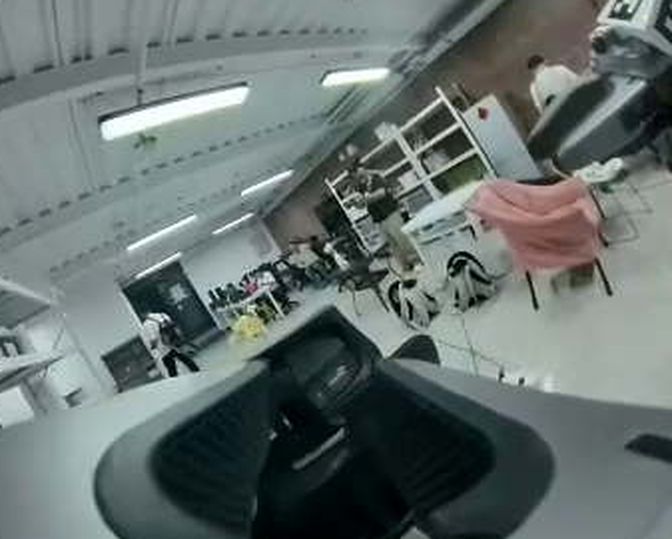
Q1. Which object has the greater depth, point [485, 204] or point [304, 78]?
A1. point [304, 78]

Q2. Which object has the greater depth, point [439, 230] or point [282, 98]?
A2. point [282, 98]

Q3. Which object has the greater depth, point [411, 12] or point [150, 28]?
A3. point [411, 12]

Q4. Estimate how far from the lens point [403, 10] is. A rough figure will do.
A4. 9 ft

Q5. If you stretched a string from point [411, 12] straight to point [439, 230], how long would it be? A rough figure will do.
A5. 9 ft

